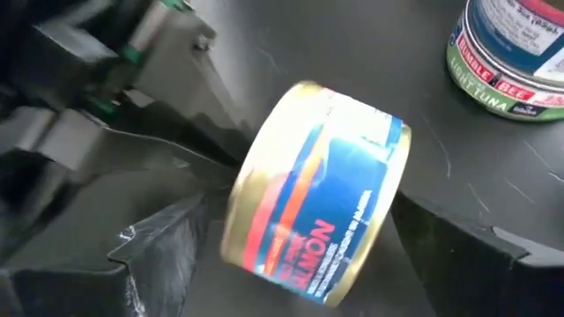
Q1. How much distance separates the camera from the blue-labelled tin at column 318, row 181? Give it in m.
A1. Roughly 0.088 m

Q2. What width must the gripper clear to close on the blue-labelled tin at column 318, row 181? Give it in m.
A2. Roughly 0.046 m

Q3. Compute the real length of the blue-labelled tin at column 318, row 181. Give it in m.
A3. Roughly 0.072 m

